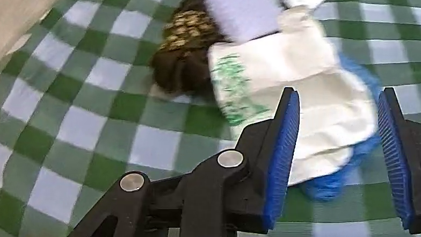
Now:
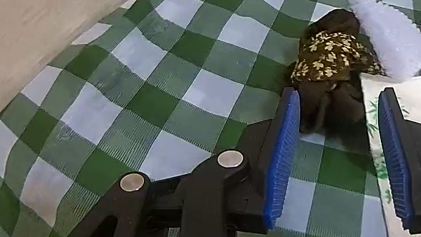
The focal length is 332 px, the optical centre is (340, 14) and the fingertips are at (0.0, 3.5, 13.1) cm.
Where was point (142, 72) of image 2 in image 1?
[56, 65]
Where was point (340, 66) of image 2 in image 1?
[189, 37]
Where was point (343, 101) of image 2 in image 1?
[194, 64]
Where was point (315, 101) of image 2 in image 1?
[170, 67]
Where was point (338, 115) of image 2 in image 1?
[191, 76]
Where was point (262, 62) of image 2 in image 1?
[144, 45]
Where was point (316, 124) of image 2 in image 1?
[176, 85]
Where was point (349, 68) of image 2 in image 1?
[200, 38]
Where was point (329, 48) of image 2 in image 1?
[180, 23]
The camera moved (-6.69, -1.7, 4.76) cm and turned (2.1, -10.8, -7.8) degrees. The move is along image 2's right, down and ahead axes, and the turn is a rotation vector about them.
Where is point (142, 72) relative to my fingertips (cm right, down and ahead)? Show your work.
Same point in image 1: (56, 65)
Lens distortion: too large to triangulate
Estimated depth ~ 18.6 cm
Right of the camera ~ -12.9 cm
Down from the camera ~ 3.8 cm
Offset = (right, down, depth) - fingertips = (-12.9, 3.8, 18.6) - (0.0, 3.5, 13.1) = (-12.9, 0.3, 5.5) cm
Between the fingers? no
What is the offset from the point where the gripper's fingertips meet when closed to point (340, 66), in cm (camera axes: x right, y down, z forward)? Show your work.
Same point in image 1: (189, 37)
Lens distortion: too large to triangulate
Estimated depth ~ 18.9 cm
Right of the camera = (x - centre x) * depth / focal length = (340 - 340) * 18.9 / 332 = 0.0 cm
Down from the camera = (y - centre y) * depth / focal length = (66 - 14) * 18.9 / 332 = 3.0 cm
Offset = (right, down, depth) - fingertips = (0.0, 3.0, 18.9) - (0.0, 3.5, 13.1) = (0.0, -0.5, 5.8) cm
Between the fingers? no
